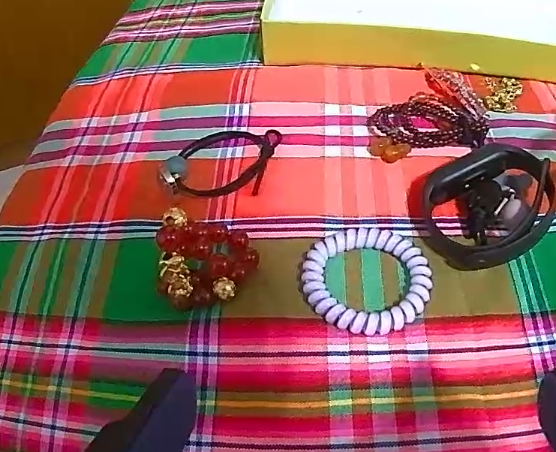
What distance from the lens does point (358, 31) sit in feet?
0.88

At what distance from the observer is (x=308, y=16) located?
0.33m

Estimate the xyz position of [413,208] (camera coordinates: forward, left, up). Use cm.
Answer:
(21.5, -6.5, 0.9)

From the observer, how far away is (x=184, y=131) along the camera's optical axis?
0.27 metres

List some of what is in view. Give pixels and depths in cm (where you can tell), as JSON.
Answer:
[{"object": "black wristband", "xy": [487, 207], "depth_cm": 19.5}, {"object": "black cord bracelet", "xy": [220, 161]}, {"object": "lilac spiral hair tie", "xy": [365, 280]}, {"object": "empty yellow box", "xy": [452, 46], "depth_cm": 26.3}]

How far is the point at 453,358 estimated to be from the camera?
6.58 inches

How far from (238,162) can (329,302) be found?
0.10 m

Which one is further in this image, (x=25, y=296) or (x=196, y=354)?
(x=25, y=296)

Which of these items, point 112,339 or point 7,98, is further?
point 7,98

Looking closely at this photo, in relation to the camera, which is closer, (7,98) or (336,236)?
(336,236)

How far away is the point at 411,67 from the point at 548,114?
0.315 ft

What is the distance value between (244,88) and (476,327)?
0.19 metres

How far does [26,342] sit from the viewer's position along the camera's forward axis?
0.19m

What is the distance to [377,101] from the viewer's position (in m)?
0.27

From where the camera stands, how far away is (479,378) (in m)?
0.16

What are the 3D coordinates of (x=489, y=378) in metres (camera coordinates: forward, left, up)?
(0.160, -0.081, -0.060)

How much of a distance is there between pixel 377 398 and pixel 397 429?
14 mm

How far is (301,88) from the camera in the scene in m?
0.28
